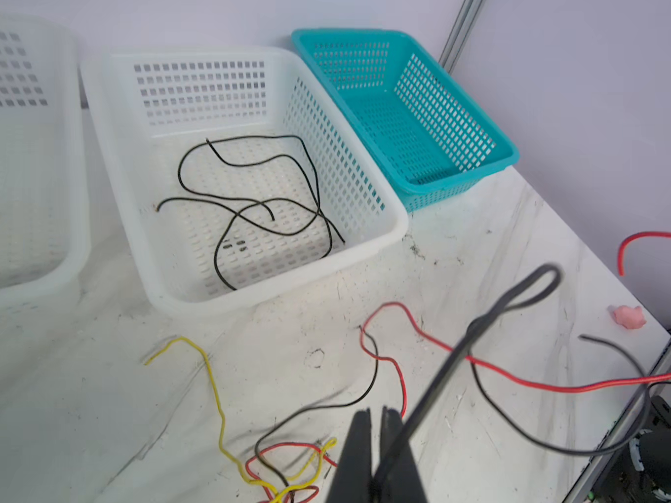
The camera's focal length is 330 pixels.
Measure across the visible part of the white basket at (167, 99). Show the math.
Physical size ≈ 26.6 cm
Edge pixels: (116, 199), (349, 126)
Apparent size = √((349 - 116)² + (199 - 126)²) = 244 px
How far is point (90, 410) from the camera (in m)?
0.293
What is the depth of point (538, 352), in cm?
47.3
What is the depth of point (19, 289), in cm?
23.5
